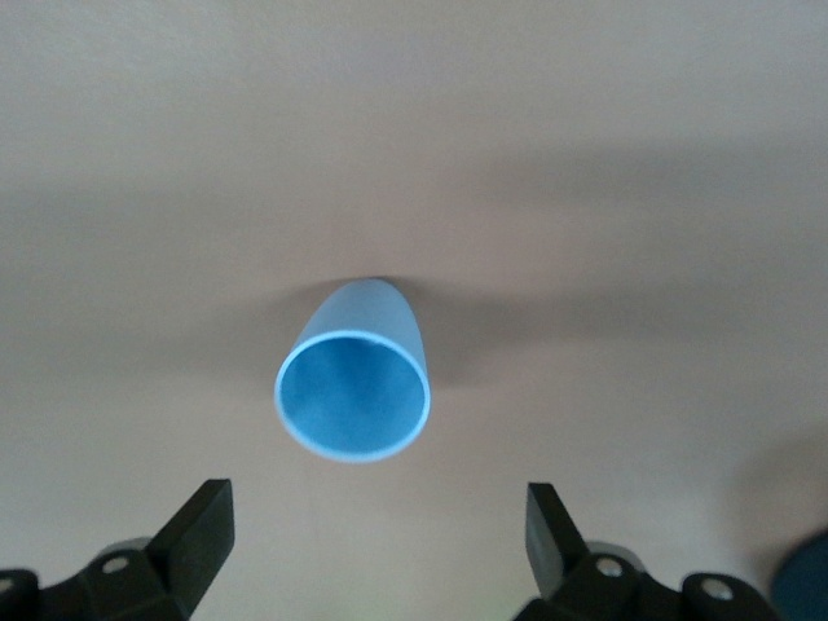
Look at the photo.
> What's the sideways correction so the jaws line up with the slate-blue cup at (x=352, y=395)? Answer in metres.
About 0.028 metres to the left.
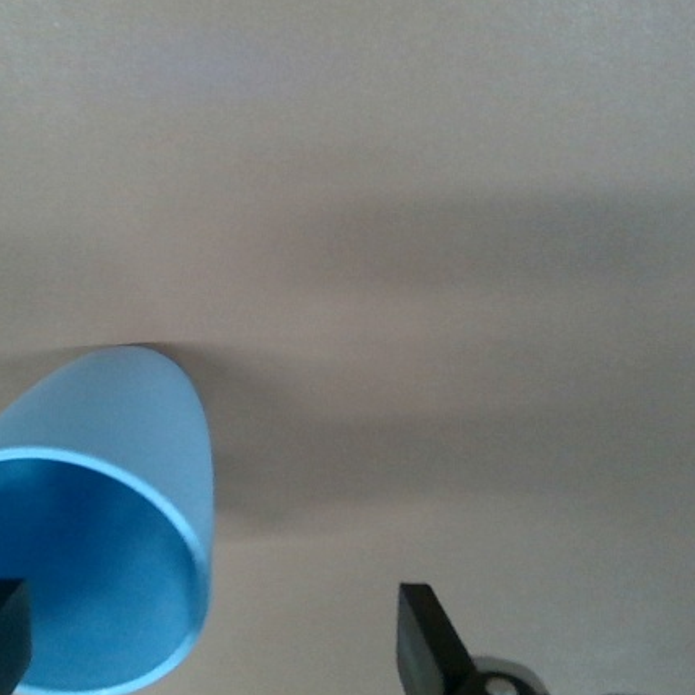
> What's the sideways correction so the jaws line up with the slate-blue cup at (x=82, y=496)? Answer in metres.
About 0.056 metres to the left.
